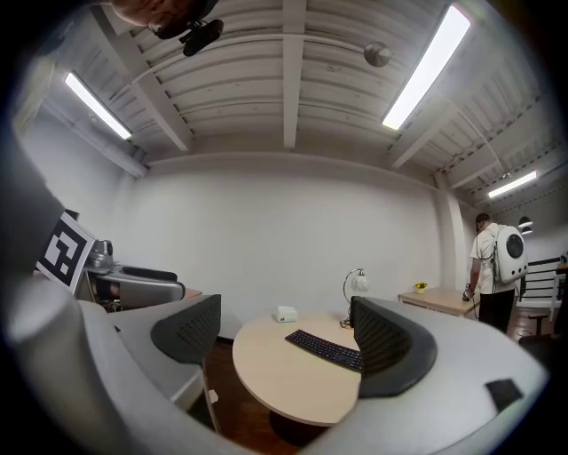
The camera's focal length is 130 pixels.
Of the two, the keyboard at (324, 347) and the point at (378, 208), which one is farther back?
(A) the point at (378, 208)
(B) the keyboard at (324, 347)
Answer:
A
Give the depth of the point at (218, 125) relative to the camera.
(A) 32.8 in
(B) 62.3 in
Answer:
B
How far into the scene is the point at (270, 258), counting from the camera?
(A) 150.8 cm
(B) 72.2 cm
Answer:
A
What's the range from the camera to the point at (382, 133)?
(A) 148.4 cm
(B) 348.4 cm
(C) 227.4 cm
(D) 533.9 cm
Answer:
A
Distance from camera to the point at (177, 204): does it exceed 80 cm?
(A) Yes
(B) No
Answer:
A
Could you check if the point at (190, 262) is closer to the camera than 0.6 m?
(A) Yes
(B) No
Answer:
B
